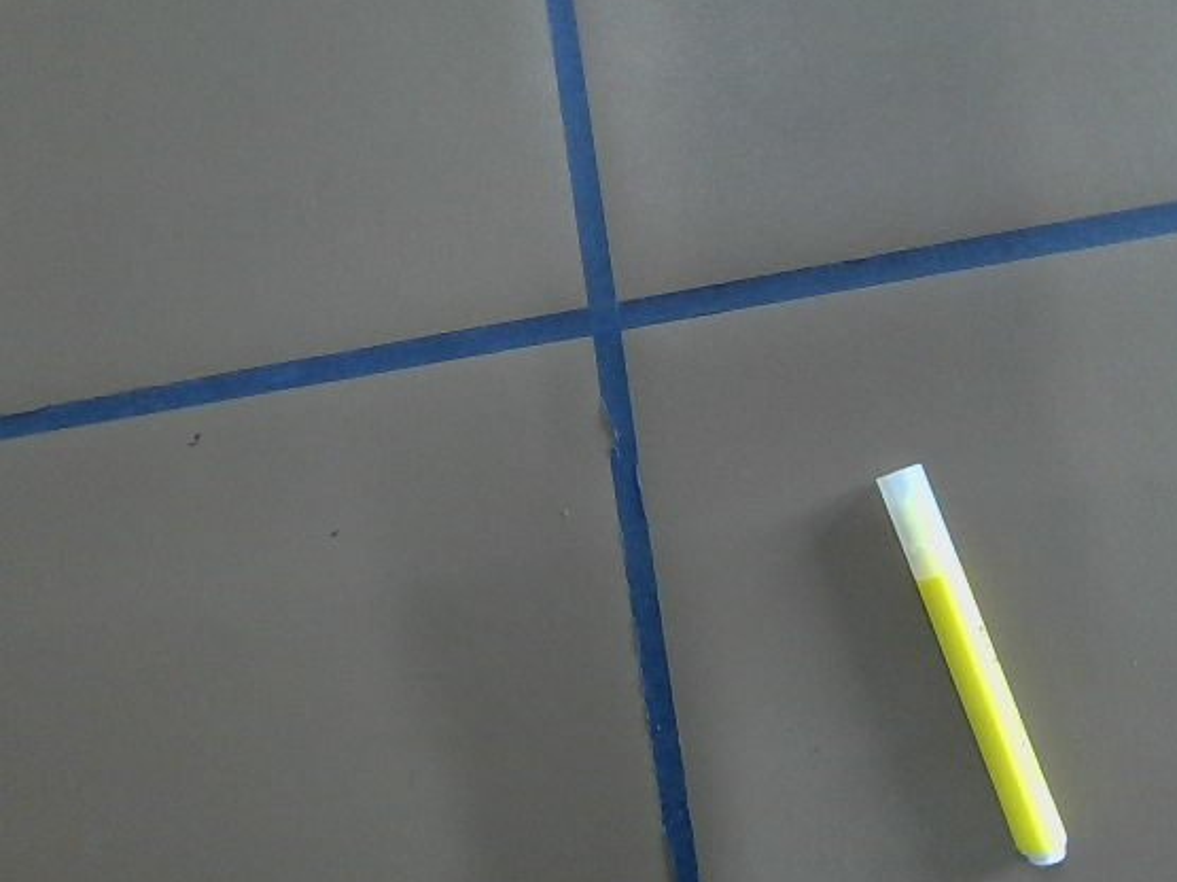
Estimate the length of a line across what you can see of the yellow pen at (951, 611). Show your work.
Actual span ≈ 13.4 cm
Edge pixels: (897, 471), (1050, 864)
Apparent span = √((1050 - 897)² + (864 - 471)²) = 422 px
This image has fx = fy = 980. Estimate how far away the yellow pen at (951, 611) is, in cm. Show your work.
Distance = focal length · actual span / apparent span = 980 · 13.4 / 422 = 31.1 cm
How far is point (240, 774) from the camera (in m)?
0.359
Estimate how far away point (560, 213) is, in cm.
34.9
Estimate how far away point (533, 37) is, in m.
0.353
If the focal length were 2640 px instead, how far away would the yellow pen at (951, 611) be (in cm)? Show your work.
Distance = focal length · actual span / apparent span = 2640 · 13.4 / 422 = 83.8 cm
